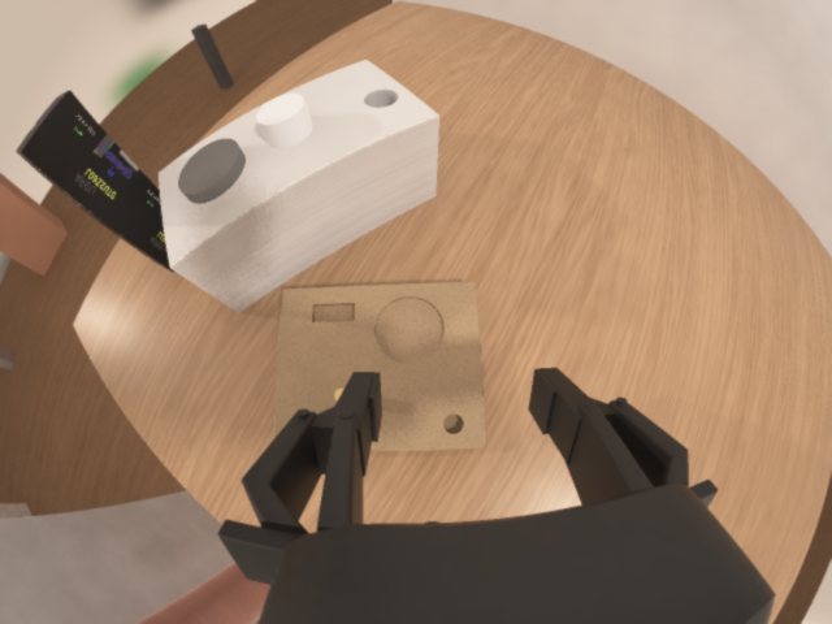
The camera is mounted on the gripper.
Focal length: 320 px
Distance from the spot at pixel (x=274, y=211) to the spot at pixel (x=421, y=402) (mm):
134 mm
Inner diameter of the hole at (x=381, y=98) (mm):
21 mm
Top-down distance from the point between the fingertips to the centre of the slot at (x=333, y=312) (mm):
88 mm
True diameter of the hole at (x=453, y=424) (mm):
12 mm
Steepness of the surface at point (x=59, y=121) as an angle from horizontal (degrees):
90°
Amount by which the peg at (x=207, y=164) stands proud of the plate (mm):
9 mm
